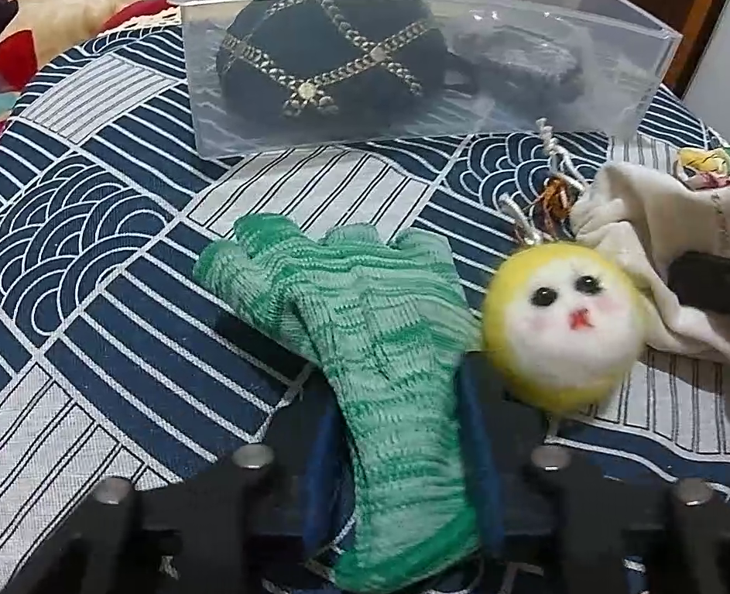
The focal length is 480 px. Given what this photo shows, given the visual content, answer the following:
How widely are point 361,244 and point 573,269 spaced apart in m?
0.059

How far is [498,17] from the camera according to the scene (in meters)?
0.163

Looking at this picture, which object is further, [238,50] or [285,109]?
[285,109]

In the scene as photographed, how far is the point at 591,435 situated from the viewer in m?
0.127

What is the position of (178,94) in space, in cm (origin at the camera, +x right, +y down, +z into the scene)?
(-9.6, -9.9, 21.2)

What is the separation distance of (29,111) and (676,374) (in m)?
0.327

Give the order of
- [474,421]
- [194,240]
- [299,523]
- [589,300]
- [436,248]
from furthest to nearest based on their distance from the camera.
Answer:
[194,240]
[436,248]
[589,300]
[474,421]
[299,523]

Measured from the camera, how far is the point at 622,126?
0.793 feet

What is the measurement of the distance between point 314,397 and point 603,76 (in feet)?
0.705

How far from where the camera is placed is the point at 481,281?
163 millimetres

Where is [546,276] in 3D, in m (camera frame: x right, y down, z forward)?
(0.048, -0.005, 0.121)

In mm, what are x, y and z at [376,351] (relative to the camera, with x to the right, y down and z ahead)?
(3, 13, 110)

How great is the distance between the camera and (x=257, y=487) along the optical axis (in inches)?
3.04

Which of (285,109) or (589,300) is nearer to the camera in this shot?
(589,300)

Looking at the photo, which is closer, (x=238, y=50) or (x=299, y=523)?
(x=299, y=523)

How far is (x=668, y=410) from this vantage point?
0.436 feet

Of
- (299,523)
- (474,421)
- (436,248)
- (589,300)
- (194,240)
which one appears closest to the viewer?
(299,523)

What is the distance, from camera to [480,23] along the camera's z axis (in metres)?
0.163

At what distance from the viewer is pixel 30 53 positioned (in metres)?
0.427

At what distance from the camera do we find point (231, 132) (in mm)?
176

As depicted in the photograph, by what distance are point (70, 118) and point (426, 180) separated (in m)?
0.179

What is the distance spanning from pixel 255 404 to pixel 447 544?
6.4 cm

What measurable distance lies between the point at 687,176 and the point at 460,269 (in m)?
0.166
